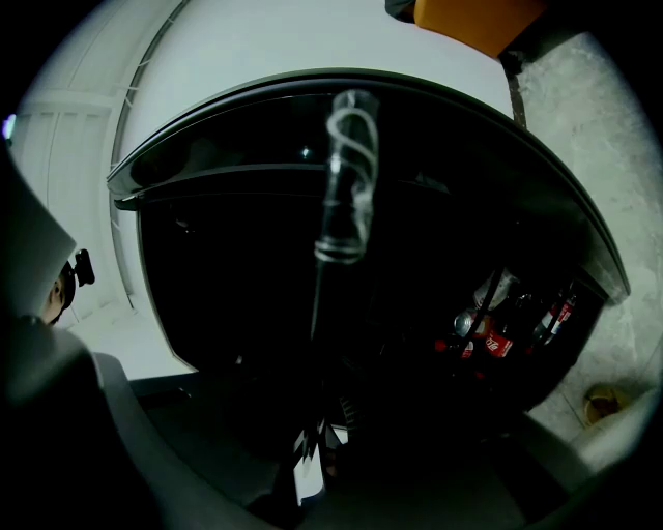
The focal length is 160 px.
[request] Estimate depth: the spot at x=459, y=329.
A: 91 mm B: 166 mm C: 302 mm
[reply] C
